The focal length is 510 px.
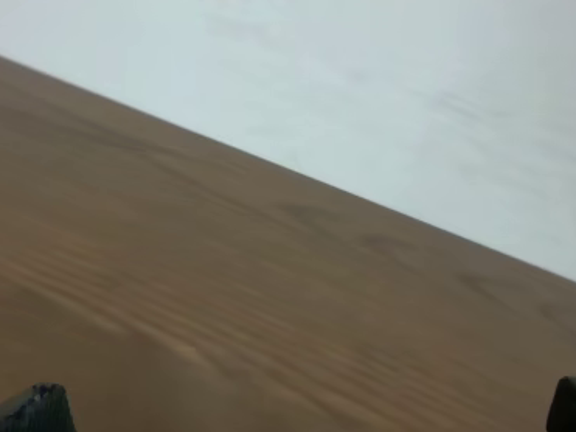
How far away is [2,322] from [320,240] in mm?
291

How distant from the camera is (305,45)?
0.57m

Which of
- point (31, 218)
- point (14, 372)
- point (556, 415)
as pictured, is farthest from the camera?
point (31, 218)

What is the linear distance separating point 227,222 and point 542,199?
370mm

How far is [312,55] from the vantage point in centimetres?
56.9

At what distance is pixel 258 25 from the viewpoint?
56.8cm

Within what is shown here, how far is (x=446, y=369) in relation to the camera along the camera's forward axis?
0.40m

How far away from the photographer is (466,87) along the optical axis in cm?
54.9

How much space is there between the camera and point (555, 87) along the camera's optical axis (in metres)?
0.53

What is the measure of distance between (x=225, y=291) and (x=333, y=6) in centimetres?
33.4

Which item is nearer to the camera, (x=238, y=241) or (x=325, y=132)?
(x=238, y=241)

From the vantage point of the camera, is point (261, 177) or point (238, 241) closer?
point (238, 241)

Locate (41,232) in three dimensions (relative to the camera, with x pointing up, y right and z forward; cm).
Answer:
(-1.3, -18.7, 38.5)

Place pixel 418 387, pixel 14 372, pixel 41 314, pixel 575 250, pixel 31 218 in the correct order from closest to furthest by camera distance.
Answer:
pixel 14 372
pixel 41 314
pixel 418 387
pixel 31 218
pixel 575 250

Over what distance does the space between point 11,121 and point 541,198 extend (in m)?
0.58

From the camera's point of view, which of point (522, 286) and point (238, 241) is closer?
point (238, 241)

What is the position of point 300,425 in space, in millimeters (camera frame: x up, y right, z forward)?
(-128, 8, 306)

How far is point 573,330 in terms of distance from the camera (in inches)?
20.23

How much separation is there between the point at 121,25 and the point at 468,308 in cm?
49.9

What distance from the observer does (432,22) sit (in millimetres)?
529

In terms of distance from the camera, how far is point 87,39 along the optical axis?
24.28 inches

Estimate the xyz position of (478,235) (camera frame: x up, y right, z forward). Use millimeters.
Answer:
(-24, 236, 617)

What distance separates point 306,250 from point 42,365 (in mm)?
256
